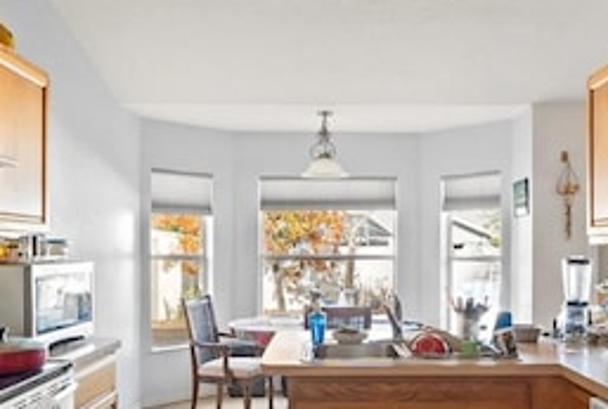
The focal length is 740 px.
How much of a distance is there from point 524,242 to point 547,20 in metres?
2.49

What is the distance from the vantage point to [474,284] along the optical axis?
700 centimetres

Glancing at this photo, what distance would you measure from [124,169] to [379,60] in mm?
2328

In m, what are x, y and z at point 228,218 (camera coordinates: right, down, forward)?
(-0.73, 0.16, 7.37)

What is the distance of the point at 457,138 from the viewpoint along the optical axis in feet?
23.6

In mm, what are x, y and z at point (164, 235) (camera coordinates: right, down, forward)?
(-1267, 305, 6858)

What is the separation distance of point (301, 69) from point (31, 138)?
7.73ft

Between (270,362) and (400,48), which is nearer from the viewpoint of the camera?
(270,362)

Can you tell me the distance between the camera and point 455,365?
2.71m

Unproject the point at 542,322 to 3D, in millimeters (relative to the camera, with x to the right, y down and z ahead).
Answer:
(1931, 962, 5804)

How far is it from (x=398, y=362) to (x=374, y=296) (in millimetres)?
4478

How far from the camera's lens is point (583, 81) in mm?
5348

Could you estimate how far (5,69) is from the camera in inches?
110

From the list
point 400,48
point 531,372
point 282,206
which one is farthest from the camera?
point 282,206

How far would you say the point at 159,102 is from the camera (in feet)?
19.6

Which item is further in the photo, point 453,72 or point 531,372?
point 453,72

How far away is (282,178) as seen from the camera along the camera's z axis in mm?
7414

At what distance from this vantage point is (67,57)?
447cm

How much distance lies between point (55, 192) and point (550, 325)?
3848 mm

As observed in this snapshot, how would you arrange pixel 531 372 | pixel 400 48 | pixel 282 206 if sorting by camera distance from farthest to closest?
1. pixel 282 206
2. pixel 400 48
3. pixel 531 372

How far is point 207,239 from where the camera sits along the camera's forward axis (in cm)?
723

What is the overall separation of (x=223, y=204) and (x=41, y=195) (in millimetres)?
4246
